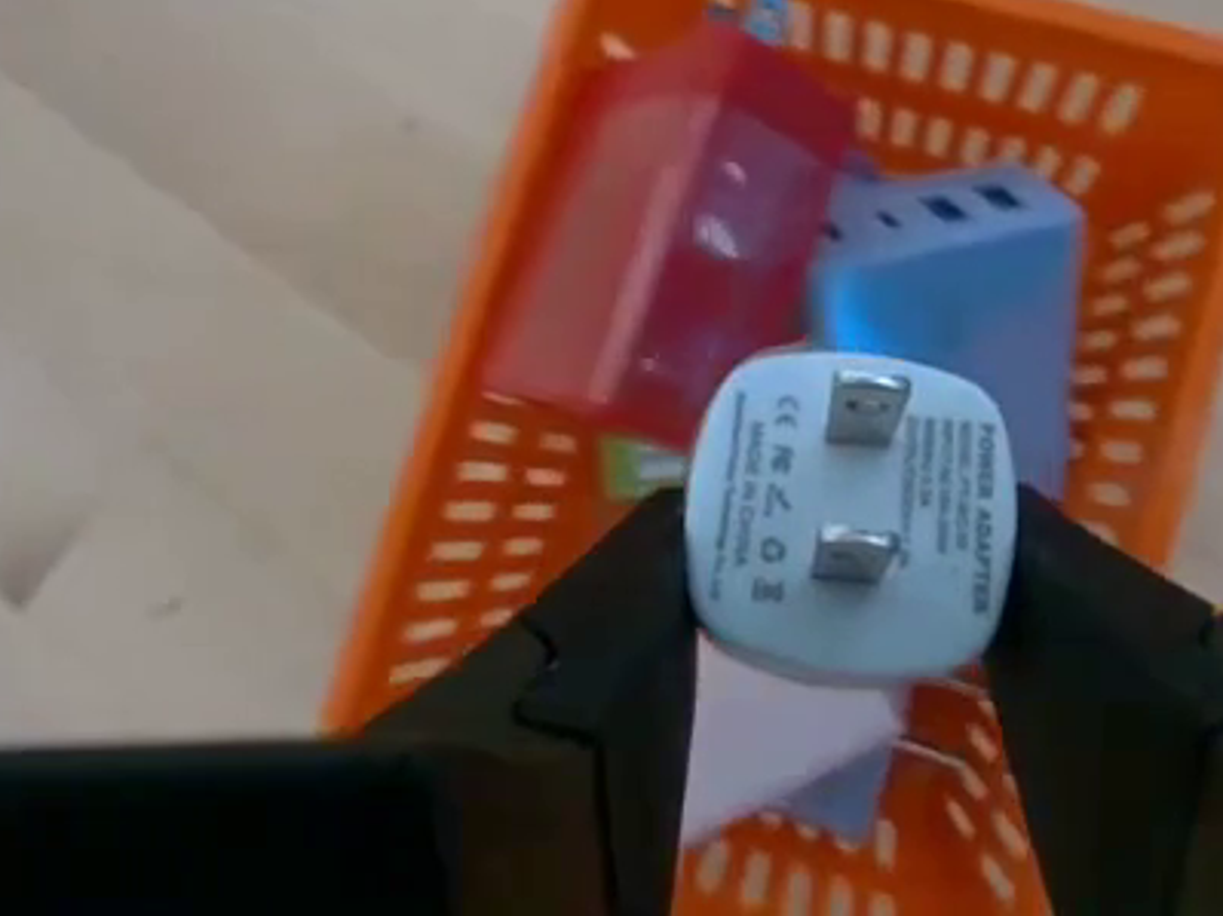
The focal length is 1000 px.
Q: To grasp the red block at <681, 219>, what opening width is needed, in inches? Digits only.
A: 1.7
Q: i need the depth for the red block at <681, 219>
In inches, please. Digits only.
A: 5.3
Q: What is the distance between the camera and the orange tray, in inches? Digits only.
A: 6.7
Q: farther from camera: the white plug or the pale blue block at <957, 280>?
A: pale blue block
